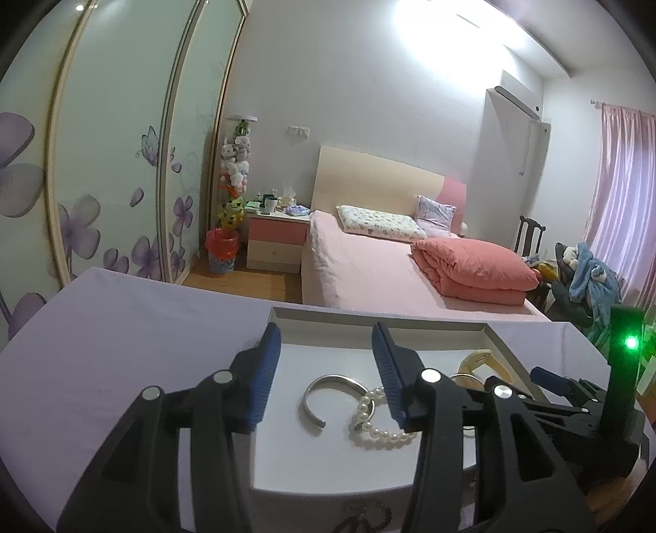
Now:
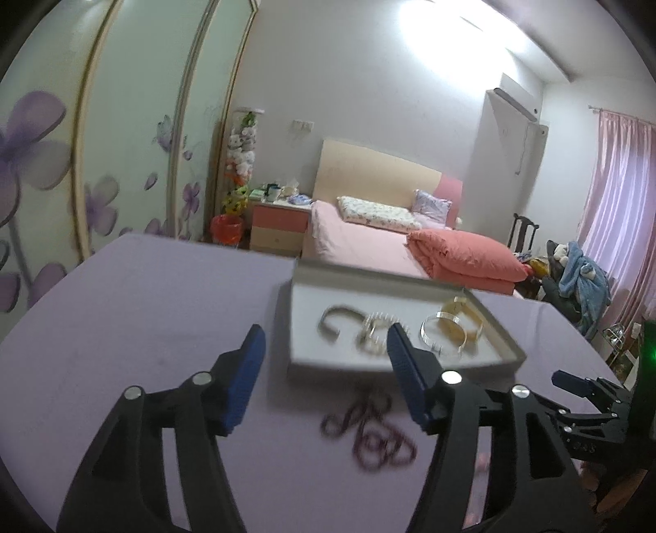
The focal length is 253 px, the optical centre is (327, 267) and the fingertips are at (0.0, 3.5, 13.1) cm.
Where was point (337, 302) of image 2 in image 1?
[327, 371]
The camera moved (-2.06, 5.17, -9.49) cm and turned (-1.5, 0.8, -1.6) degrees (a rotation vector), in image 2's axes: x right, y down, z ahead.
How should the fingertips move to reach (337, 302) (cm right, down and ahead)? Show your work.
Match in image 1: (327, 371)
Lens distortion: too large to triangulate
Depth ≈ 35.8 cm
Right of the camera = (x - centre x) × depth / focal length = (337 - 327) × 35.8 / 253 = 1.4 cm
Down from the camera = (y - centre y) × depth / focal length = (302 - 267) × 35.8 / 253 = 5.0 cm
Offset = (right, down, depth) - fingertips = (1.4, 5.0, 35.8) - (0.0, 3.5, 13.1) = (1.4, 1.5, 22.7) cm
Is that point where the fingertips would close? no
